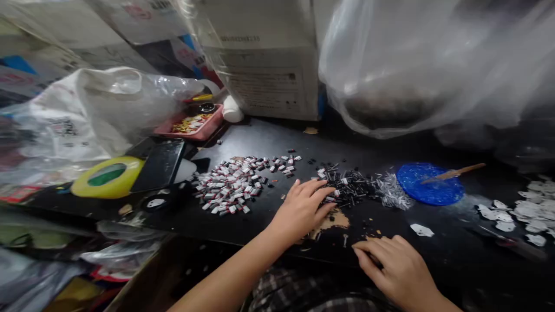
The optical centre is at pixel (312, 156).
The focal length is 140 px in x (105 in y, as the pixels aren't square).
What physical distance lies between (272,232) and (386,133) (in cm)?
37.0

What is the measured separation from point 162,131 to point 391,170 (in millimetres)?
682

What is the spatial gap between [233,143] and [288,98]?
0.246 metres

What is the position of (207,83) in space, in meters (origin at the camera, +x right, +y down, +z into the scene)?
(-0.384, -0.354, 0.509)

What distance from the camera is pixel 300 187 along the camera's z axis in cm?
27.5

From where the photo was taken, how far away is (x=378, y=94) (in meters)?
0.359

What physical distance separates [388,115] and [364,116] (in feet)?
0.225

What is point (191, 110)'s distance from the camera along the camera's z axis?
1.597 ft

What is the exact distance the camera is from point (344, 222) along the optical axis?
27.6 centimetres

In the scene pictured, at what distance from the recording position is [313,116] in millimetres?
448

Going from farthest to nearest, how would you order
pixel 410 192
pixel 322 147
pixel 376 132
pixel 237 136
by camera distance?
1. pixel 237 136
2. pixel 322 147
3. pixel 376 132
4. pixel 410 192

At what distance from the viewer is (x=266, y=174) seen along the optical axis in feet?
1.173

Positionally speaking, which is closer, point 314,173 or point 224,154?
point 314,173

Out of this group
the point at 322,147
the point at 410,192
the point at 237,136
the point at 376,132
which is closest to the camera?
the point at 410,192

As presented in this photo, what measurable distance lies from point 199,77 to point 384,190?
921 mm

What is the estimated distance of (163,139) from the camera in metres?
0.420

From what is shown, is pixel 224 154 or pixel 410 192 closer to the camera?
pixel 410 192

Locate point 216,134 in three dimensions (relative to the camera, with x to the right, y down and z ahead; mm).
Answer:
(-323, -95, 468)

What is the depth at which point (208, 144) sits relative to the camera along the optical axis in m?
0.442

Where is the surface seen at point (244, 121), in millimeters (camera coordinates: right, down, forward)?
(-250, -169, 510)

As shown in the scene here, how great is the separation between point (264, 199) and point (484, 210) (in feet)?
1.490

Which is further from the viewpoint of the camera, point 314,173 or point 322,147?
point 322,147

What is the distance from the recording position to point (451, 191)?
0.298 m
